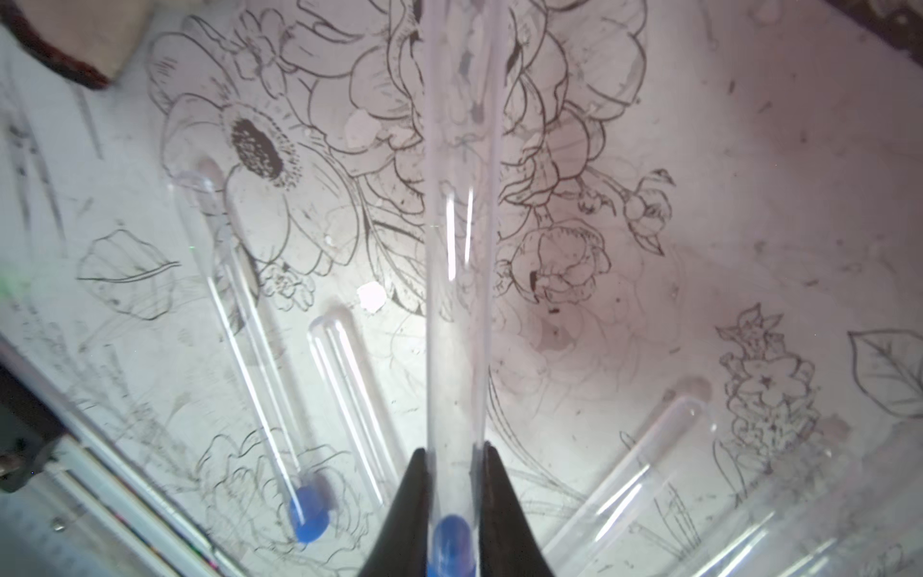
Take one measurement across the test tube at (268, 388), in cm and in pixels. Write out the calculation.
True span ≈ 16.1 cm
Edge pixels: (189, 172), (321, 534)
Span in pixels = √((321 − 189)² + (534 − 172)²) = 385 px
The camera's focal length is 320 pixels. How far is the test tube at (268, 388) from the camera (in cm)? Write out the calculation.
Distance = focal length × true span ÷ span in pixels = 320 × 16.1 ÷ 385 = 13.4 cm
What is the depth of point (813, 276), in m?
0.100
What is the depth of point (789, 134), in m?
0.092
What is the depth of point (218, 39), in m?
0.113
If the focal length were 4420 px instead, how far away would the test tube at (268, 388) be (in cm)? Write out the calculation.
Distance = focal length × true span ÷ span in pixels = 4420 × 16.1 ÷ 385 = 184.8 cm
